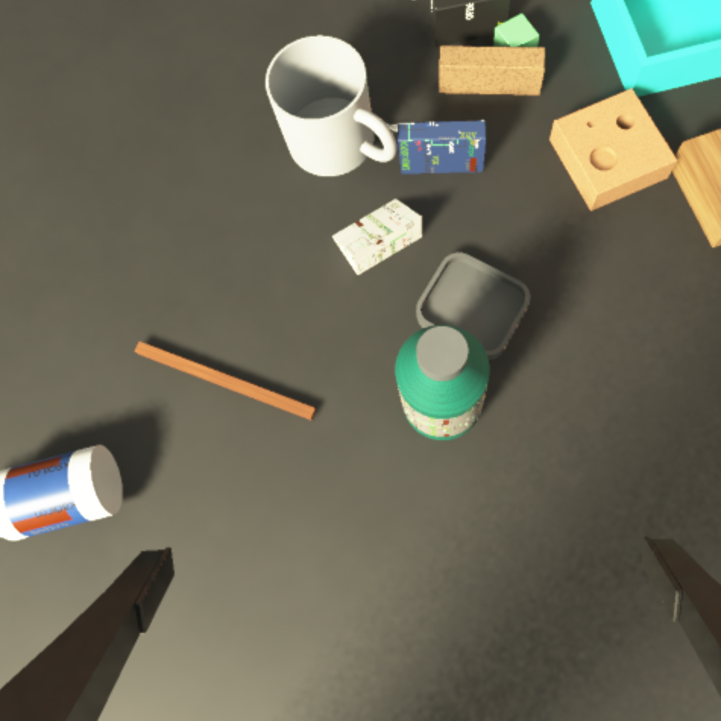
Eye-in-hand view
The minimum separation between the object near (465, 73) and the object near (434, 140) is 5.9 cm.
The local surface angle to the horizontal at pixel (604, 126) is 0°.
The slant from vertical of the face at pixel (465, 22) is 0°.
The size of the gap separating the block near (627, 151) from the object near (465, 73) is 4.2 cm.
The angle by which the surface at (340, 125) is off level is 90°.
